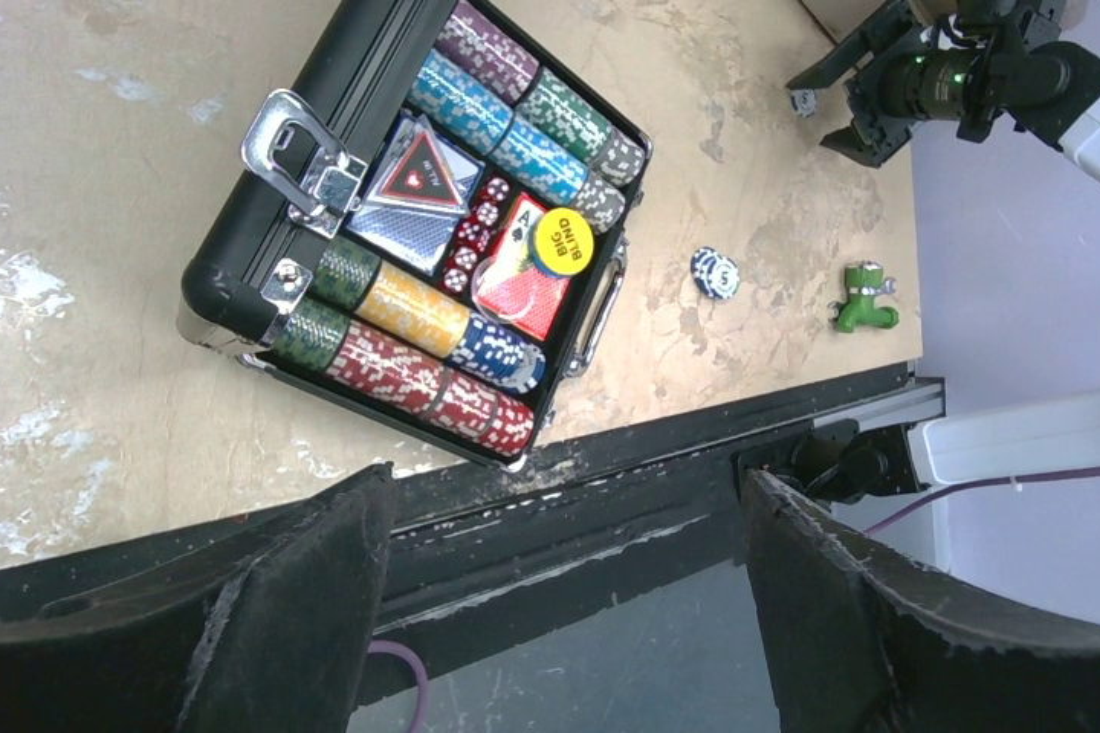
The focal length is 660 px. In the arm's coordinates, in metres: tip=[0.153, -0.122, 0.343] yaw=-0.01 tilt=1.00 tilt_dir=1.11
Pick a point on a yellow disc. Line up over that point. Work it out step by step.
Yellow disc: pixel (562, 238)
Going straight down, the gripper lands at: (299, 414)
Error right in the picture ≈ 0.175 m
Error up in the picture ≈ 0.129 m
Picture right, in the arm's axes = (cos(yaw), sin(yaw)) = (cos(-0.01), sin(-0.01)) = (1.000, -0.010)
Picture up, in the arm's axes = (-sin(yaw), cos(yaw)) = (0.010, 1.000)
Move = error right · picture right + error up · picture up = 0.175 · (1.000, -0.010) + 0.129 · (0.010, 1.000) = (0.176, 0.127) m
Target = tip + move = (0.153, -0.122) + (0.176, 0.127) = (0.329, 0.005) m
Length of the move = √(0.176² + 0.127²) = 0.217 m
Lined up before the move (within 0.02 m)? 0.217 ≥ 0.02, so no
